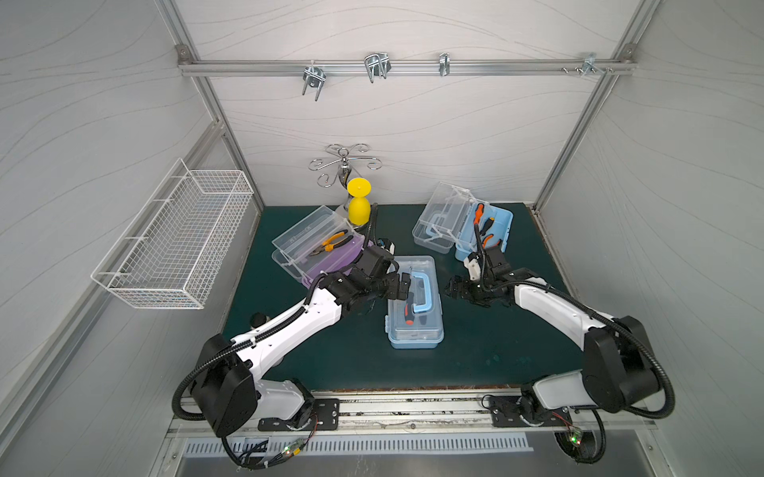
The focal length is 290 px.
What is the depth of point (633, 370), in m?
0.44
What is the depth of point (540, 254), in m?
1.11
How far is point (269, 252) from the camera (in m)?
1.01
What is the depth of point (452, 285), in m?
0.81
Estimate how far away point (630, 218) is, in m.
0.82
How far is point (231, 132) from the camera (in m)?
0.98
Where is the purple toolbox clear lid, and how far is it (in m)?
(323, 235), 0.998 m
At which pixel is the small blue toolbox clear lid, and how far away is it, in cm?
(441, 225), 103.9 cm
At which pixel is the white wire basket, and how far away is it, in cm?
(173, 251), 69.5 cm
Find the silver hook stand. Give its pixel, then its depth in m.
(340, 168), 0.966 m
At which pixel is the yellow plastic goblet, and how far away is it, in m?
(359, 208), 0.984 m
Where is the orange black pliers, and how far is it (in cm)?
(333, 242), 99.4 cm
